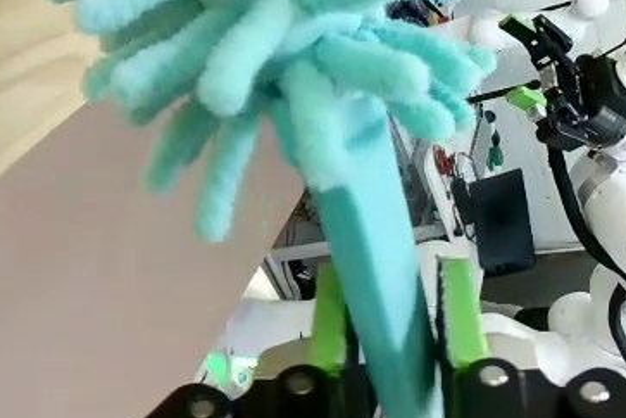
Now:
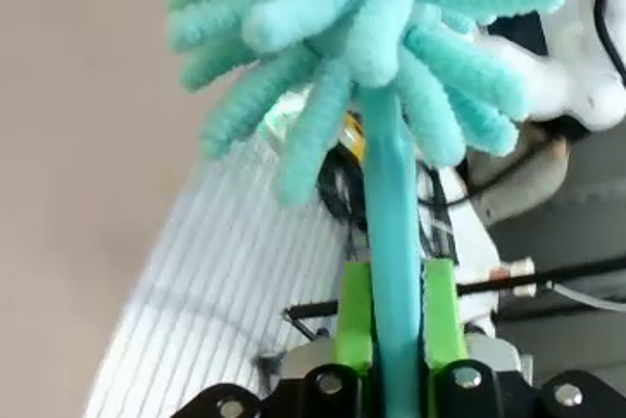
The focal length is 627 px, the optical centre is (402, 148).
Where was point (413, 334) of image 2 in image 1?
moved
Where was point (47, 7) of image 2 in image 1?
out of view
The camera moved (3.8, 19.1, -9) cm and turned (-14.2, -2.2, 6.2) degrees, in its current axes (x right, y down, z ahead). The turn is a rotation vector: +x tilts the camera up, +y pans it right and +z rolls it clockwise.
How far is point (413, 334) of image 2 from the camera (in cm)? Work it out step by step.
In image 1: it moved, so can't triangulate
Depth ~ 12.4 cm
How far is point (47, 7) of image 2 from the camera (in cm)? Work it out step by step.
In image 1: out of view, so can't triangulate
Depth ~ 57.4 cm
